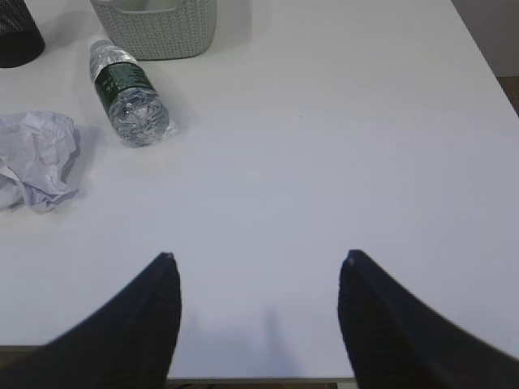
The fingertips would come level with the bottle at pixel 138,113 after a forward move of 0.305m.
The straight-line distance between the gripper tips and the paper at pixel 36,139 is 0.345m.
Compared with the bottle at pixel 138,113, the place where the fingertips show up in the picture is lower.
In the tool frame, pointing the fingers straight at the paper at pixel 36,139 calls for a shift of 0.206m left and 0.051m down.
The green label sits 0.368m from the gripper's fingertips.
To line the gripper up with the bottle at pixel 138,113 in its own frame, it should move 0.117m left and 0.035m down.
